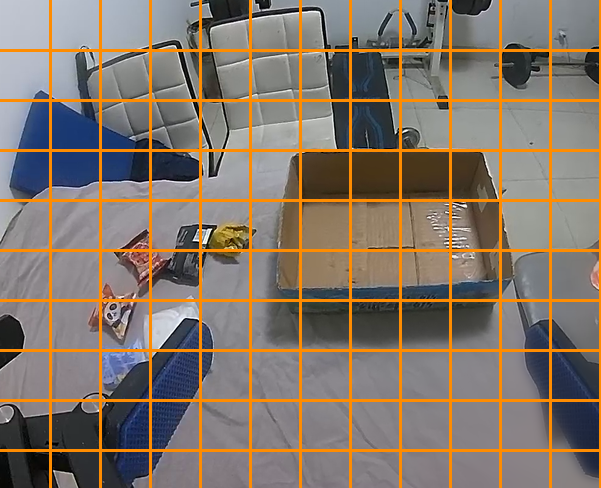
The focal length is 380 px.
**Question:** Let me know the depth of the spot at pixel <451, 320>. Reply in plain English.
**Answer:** Along the camera's viewing axis, the spot at pixel <451, 320> is 55.7 centimetres out.

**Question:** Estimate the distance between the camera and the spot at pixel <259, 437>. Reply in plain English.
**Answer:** The spot at pixel <259, 437> has a depth from the camera of 50.5 centimetres.

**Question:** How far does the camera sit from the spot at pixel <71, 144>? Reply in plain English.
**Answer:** The distance between the lens and the spot at pixel <71, 144> is 98.4 centimetres.

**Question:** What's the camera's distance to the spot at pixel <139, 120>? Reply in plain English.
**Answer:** Seen from the camera, the spot at pixel <139, 120> lies at a depth of 123.0 centimetres.

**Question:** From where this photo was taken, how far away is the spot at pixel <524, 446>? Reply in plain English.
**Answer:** The camera sees the spot at pixel <524, 446> at a depth of 42.2 centimetres.

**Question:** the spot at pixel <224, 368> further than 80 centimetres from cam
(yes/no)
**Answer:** No.

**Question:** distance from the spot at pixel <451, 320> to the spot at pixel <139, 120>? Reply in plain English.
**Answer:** The spot at pixel <139, 120> lies at a distance from the spot at pixel <451, 320> of about 120.5 centimetres.

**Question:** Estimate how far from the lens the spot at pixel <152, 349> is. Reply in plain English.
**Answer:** The depth of the spot at pixel <152, 349> is 55.4 centimetres.

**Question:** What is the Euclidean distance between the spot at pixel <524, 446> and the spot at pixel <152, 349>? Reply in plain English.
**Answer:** The Euclidean distance from the spot at pixel <524, 446> to the spot at pixel <152, 349> measures 58.3 centimetres.

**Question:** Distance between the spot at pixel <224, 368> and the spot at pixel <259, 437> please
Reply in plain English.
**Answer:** Measured point to point, the spot at pixel <224, 368> and the spot at pixel <259, 437> are 12.2 centimetres apart.

